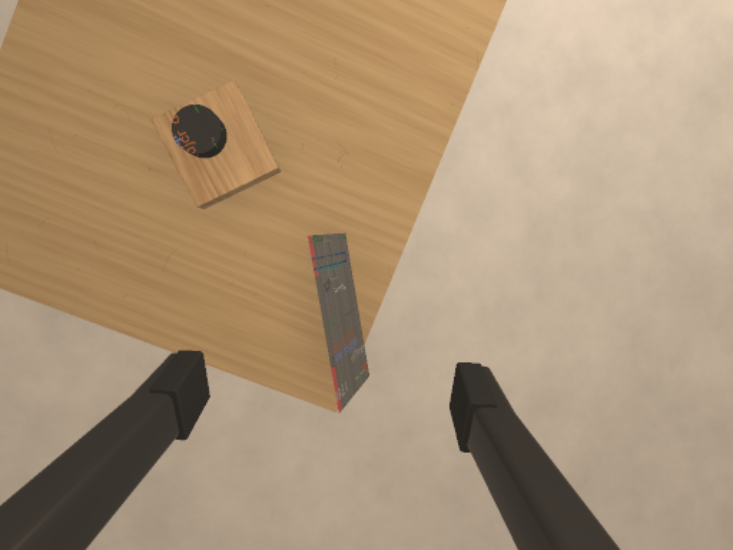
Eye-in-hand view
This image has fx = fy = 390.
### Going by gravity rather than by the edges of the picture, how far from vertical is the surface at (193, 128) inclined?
90°

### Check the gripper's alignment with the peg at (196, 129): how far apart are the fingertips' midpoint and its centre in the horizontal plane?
16 centimetres

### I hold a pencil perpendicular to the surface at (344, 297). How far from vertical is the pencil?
68°

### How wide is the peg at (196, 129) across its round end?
4 centimetres

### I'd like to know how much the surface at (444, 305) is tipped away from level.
0°

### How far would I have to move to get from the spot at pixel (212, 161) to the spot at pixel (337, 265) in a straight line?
13 centimetres

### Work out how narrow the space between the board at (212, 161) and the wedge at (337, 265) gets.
6 centimetres

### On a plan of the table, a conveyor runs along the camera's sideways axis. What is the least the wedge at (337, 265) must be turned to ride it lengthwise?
81°

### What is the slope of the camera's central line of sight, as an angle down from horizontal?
84°

